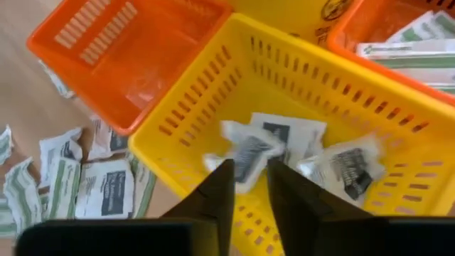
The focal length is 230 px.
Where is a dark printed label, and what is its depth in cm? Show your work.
Pixel: (114, 185)
Edges: (111, 214), (115, 171)
Size in the image = sqrt((115 - 111)**2 + (214 - 171)**2) = 43 px
Real size ~ 3.5 cm
Depth = focal length * real size / size in the image = 230 * 3.5 / 43 = 18.7 cm
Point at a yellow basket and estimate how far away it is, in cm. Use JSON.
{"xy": [259, 71], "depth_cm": 18.3}
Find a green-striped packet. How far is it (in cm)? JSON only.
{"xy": [65, 166], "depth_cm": 21.1}
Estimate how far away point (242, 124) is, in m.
0.19
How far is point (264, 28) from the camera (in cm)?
14.3
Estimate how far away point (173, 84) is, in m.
0.15
